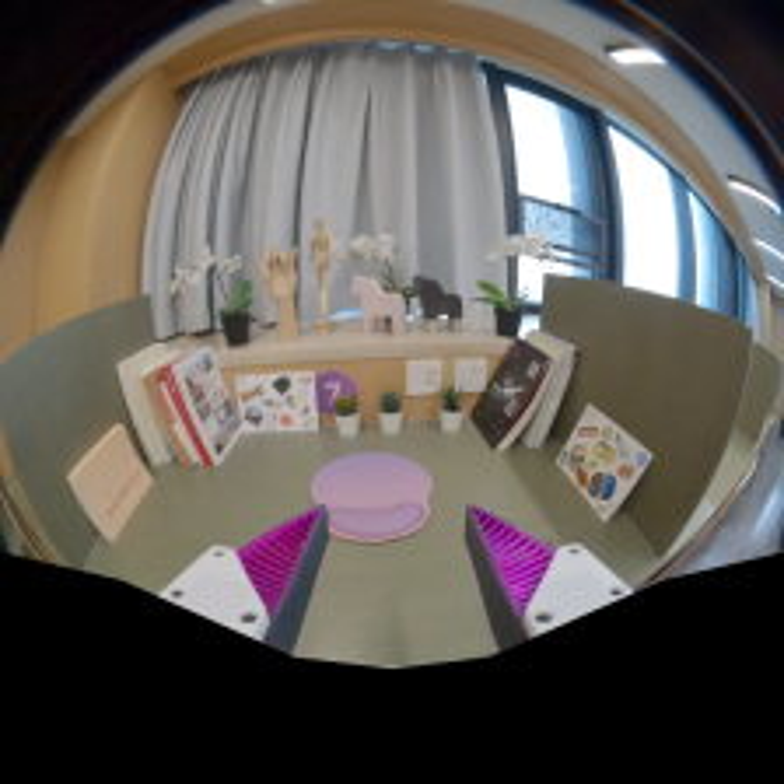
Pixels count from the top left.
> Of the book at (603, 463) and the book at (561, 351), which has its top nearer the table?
The book at (603, 463)
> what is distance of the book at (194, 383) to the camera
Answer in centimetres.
Approximately 57.1 centimetres
